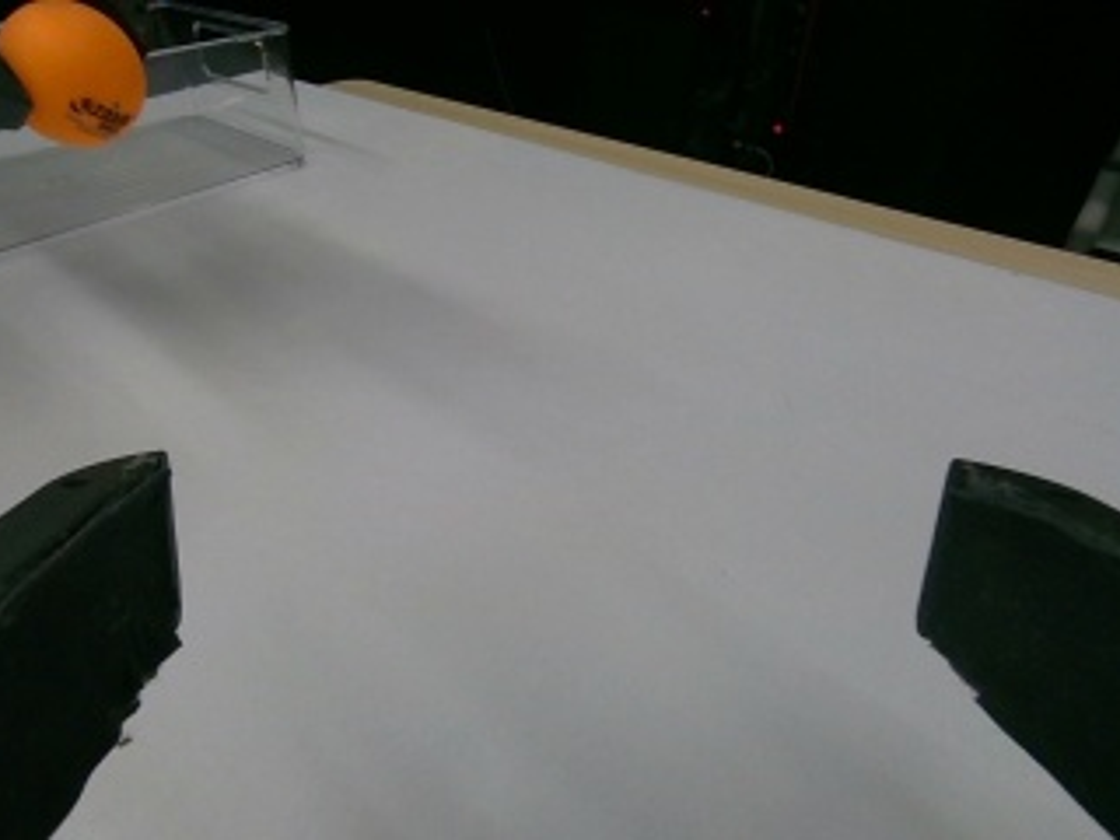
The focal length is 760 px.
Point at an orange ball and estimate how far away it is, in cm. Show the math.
Position in the image: (68, 50)
Endpoints: (26, 90), (132, 44)
Apparent size = √((132 − 26)² + (90 − 44)²) = 116 px
True size ≈ 3.3 cm
Depth = focal length × true size ÷ apparent size = 760 × 3.3 ÷ 116 = 21.6 cm
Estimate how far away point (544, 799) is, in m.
0.155
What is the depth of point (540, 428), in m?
0.254
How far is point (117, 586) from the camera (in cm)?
7.4
